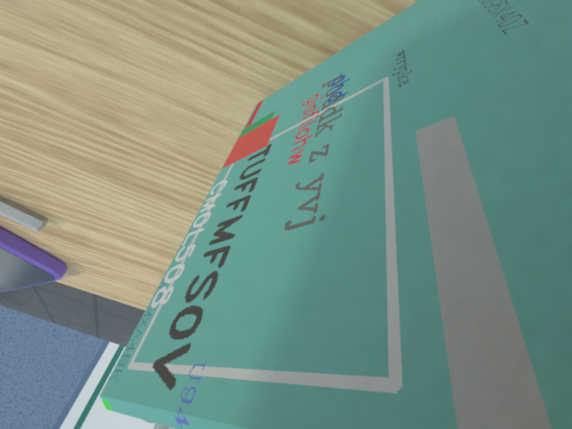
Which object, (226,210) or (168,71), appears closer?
(226,210)

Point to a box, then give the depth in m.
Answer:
(382, 242), 0.018 m

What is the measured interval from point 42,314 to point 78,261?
0.197m

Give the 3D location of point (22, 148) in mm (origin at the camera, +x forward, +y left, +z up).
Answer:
(87, 80, 20)

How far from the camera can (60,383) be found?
1.010 m

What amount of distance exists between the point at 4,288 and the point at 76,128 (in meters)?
0.184

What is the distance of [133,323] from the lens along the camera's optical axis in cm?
23.1

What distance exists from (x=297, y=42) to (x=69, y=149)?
2.90 inches

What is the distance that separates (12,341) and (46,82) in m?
1.385

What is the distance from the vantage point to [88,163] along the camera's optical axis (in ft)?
0.282

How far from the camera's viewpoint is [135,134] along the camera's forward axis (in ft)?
0.241

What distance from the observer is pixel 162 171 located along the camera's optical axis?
8.2 centimetres

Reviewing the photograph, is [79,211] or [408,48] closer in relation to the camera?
[408,48]

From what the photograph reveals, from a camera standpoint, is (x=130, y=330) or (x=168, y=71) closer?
(x=168, y=71)

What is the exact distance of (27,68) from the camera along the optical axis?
0.065 m

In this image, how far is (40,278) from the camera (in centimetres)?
15.5

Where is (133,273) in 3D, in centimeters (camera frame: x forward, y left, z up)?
(14.4, 7.6, -2.9)

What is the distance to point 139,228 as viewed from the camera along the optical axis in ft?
0.358
